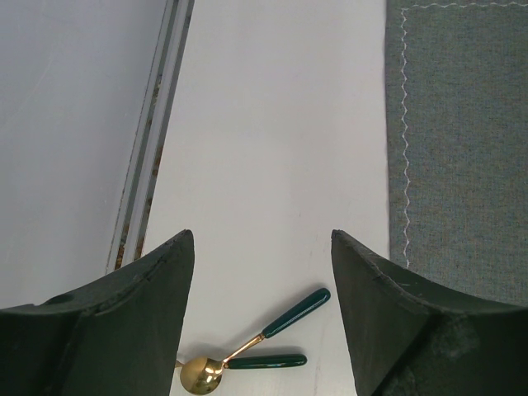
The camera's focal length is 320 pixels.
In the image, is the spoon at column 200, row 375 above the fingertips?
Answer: No.
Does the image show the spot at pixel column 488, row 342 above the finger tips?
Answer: No.
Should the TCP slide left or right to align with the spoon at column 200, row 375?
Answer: Left, no doubt.
